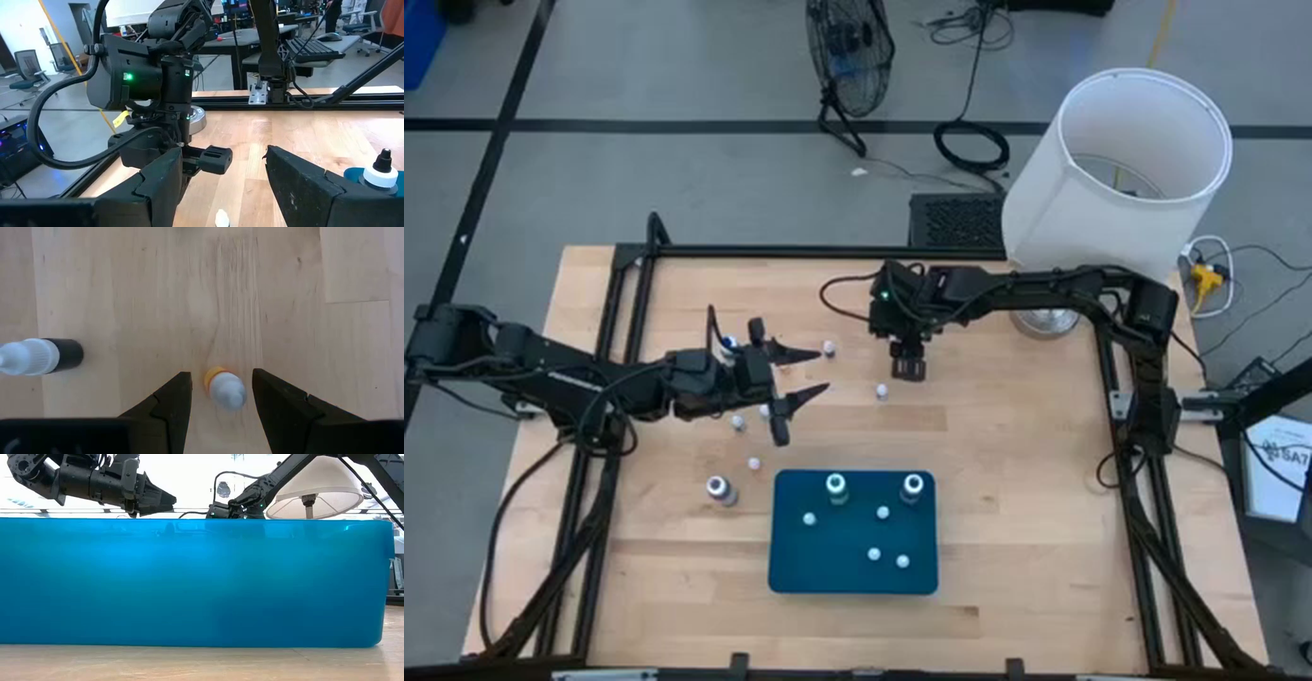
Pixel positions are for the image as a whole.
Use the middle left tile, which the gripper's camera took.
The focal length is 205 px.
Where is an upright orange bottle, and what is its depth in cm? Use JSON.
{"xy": [224, 388], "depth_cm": 9.7}
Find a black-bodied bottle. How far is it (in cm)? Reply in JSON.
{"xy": [44, 354], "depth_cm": 9.1}
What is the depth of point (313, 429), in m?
0.059
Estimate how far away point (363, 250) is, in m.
0.136
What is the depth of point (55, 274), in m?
0.122
